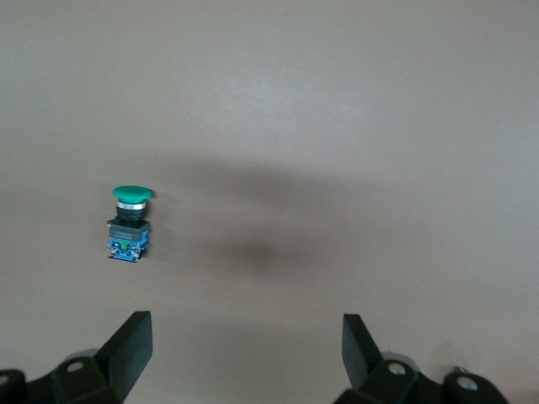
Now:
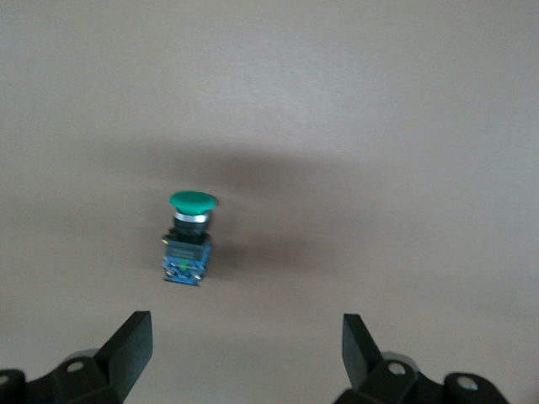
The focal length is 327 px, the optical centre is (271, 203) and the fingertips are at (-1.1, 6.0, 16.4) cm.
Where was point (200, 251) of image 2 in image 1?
[137, 234]
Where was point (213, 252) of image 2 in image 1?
[150, 236]
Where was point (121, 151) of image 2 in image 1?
[79, 152]
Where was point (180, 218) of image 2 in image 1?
[121, 206]
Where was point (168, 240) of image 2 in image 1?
[111, 224]
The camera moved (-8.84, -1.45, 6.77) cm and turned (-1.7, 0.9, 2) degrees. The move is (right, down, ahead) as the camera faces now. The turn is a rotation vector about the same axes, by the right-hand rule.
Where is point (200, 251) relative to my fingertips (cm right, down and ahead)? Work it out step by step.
In image 1: (137, 234)
Lens distortion: small
Without the rotation = (137, 234) rotated by (1.7, -0.9, -2) degrees = (132, 229)
Parallax in x = 132 − 200 = -68 px
Pixels from centre = 132 − 271 = -139 px
Depth = (focal length × move right − pixels from centre × move ahead) / parallax = (327 × (-8.84) − (-139) × 6.77) / (-68) = (-2890.68 − (-941.03)) / (-68) = -1949.65 / (-68) = 28.7 cm
Right of the camera = (x − centre x) × depth / focal length = (200 − 271) × 28.7 / 327 = -6.2 cm
Down from the camera = (y − centre y) × depth / focal length = (251 − 203) × 28.7 / 327 = 4.2 cm
Offset = (right, down, depth) − fingertips = (-6.2, 4.2, 28.7) − (-1.1, 6.0, 16.4) = (-5.1, -1.8, 12.3) cm
Between the fingers? no
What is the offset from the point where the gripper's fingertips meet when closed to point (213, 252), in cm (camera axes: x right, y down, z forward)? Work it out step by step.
In image 1: (150, 236)
Lens distortion: small
Without the rotation = (150, 236) rotated by (1.7, -0.9, -2) degrees = (146, 231)
Parallax in x = 146 − 213 = -67 px
Pixels from centre = 146 − 271 = -125 px
Depth = (focal length × move right − pixels from centre × move ahead) / parallax = (327 × (-8.84) − (-125) × 6.77) / (-67) = (-2890.68 − (-846.25)) / (-67) = -2044.43 / (-67) = 30.5 cm
Right of the camera = (x − centre x) × depth / focal length = (213 − 271) × 30.5 / 327 = -5.4 cm
Down from the camera = (y − centre y) × depth / focal length = (252 − 203) × 30.5 / 327 = 4.6 cm
Offset = (right, down, depth) − fingertips = (-5.4, 4.6, 30.5) − (-1.1, 6.0, 16.4) = (-4.3, -1.4, 14.1) cm
Between the fingers? no
